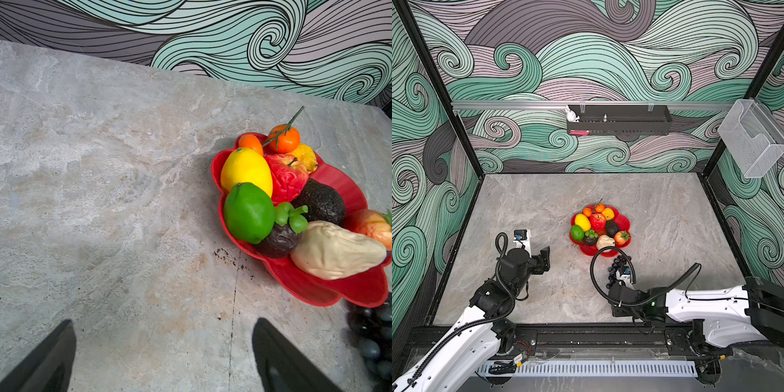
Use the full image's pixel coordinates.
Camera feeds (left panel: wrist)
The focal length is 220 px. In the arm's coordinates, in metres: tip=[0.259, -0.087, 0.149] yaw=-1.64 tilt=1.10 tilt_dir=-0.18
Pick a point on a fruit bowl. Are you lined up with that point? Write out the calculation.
Fruit bowl: at (330, 292)
Where the gripper would land, going straight down: (130, 351)
Error right in the image ≈ 0.212 m
Error up in the image ≈ 0.050 m
Image right, in the arm's axes = (cos(yaw), sin(yaw)) = (cos(-1.64), sin(-1.64)) = (-0.069, -0.998)
Image up, in the arm's axes = (-sin(yaw), cos(yaw)) = (0.998, -0.069)
Move = error right × image right + error up × image up = 0.212 × (-0.069, -0.998) + 0.050 × (0.998, -0.069) = (0.035, -0.215) m
Goal = tip + move = (0.259, -0.087) + (0.035, -0.215) = (0.294, -0.302) m
Length of the move = √(0.035² + (-0.215)²) = 0.218 m
Lined up (within 0.02 m)? 0.218 ≥ 0.02, so no
